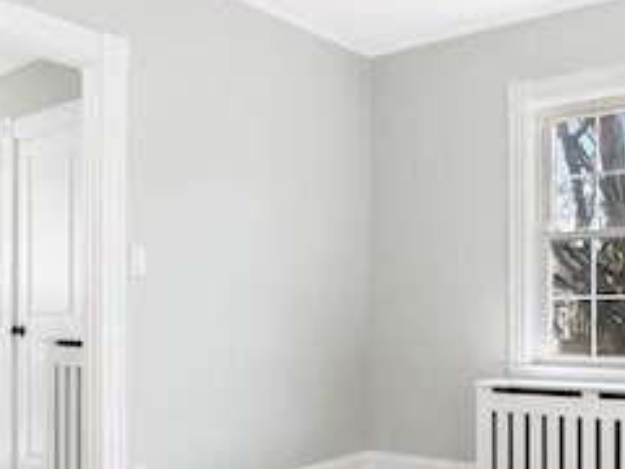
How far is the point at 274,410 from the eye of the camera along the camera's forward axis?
4.09m

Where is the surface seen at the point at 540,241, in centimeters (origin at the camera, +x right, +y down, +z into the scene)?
(130, 4, 397)

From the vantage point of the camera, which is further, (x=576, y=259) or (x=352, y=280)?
(x=352, y=280)

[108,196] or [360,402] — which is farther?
[360,402]

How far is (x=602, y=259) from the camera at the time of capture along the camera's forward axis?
3734mm

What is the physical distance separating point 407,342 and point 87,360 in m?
1.89

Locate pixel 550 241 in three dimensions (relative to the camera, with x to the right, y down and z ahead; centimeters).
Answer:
(136, 4, 395)

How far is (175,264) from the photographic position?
3.72 m

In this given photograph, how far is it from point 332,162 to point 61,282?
1.70 metres

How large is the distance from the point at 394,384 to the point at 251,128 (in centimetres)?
175

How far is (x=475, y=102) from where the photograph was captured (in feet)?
14.1

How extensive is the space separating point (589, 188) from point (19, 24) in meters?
2.74

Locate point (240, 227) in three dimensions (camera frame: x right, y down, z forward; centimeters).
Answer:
(-34, -1, 404)

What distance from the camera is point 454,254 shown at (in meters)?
4.30

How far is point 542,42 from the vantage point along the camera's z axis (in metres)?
4.02

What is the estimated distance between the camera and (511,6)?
13.1 feet

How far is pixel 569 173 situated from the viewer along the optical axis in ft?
12.9

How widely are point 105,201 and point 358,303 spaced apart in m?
1.76

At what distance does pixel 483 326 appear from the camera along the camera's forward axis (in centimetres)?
411

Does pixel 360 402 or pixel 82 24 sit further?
pixel 360 402

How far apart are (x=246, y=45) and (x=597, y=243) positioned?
7.07ft
